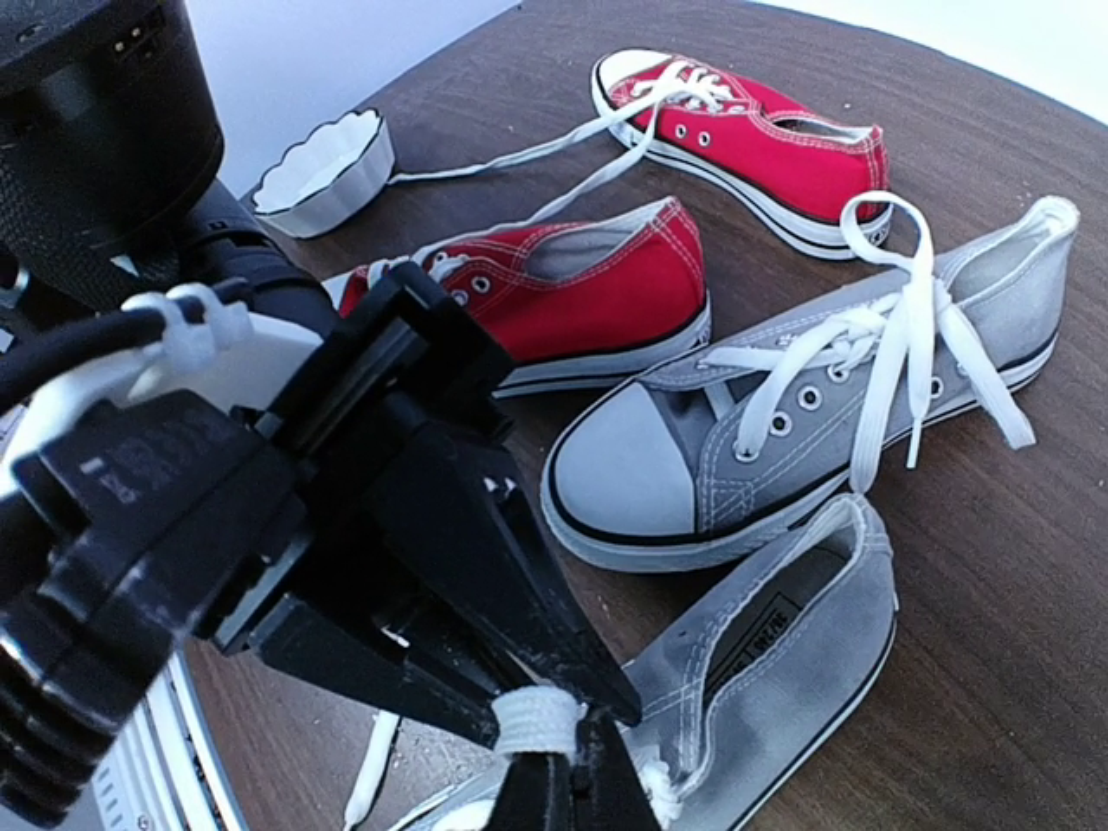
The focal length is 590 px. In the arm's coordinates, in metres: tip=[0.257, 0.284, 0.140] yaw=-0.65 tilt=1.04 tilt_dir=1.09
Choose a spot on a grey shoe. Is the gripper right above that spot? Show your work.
Grey shoe: pixel (767, 665)
Where the gripper would land: (674, 743)
Gap right in the image ≈ 0.037 m
Gap up in the image ≈ 0.019 m
Image right, in the arm's axes = (cos(yaw), sin(yaw)) = (cos(-0.65), sin(-0.65)) = (0.796, -0.605)
Image up, in the arm's axes = (-sin(yaw), cos(yaw)) = (0.605, 0.796)
Move = gap right * image right + gap up * image up = 0.037 * (0.796, -0.605) + 0.019 * (0.605, 0.796) = (0.041, -0.007) m
Target = tip + move = (0.257, 0.284) + (0.041, -0.007) = (0.298, 0.277) m
Length of the move = sqrt(0.041^2 + (-0.007)^2) = 0.042 m
Lined up (within 0.02 m)? 0.042 >= 0.02, so no
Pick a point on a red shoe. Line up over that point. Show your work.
Red shoe: pixel (586, 302)
Where the gripper would land: (674, 743)
Gap right in the image ≈ -0.014 m
Gap up in the image ≈ 0.179 m
Image right, in the arm's axes = (cos(yaw), sin(yaw)) = (cos(-0.65), sin(-0.65)) = (0.796, -0.605)
Image up, in the arm's axes = (-sin(yaw), cos(yaw)) = (0.605, 0.796)
Move = gap right * image right + gap up * image up = -0.014 * (0.796, -0.605) + 0.179 * (0.605, 0.796) = (0.097, 0.151) m
Target = tip + move = (0.257, 0.284) + (0.097, 0.151) = (0.354, 0.435) m
Length of the move = sqrt(0.097^2 + 0.151^2) = 0.179 m
Lined up to begin with (within 0.02 m)? 0.179 >= 0.02, so no
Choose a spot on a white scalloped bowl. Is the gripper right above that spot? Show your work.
White scalloped bowl: pixel (333, 189)
Where the gripper would land: (674, 743)
Gap right in the image ≈ -0.210 m
Gap up in the image ≈ 0.373 m
Image right, in the arm's axes = (cos(yaw), sin(yaw)) = (cos(-0.65), sin(-0.65)) = (0.796, -0.605)
Image up, in the arm's axes = (-sin(yaw), cos(yaw)) = (0.605, 0.796)
Move = gap right * image right + gap up * image up = -0.210 * (0.796, -0.605) + 0.373 * (0.605, 0.796) = (0.059, 0.424) m
Target = tip + move = (0.257, 0.284) + (0.059, 0.424) = (0.316, 0.708) m
Length of the move = sqrt(0.059^2 + 0.424^2) = 0.428 m
Lined up (within 0.02 m)? 0.428 >= 0.02, so no
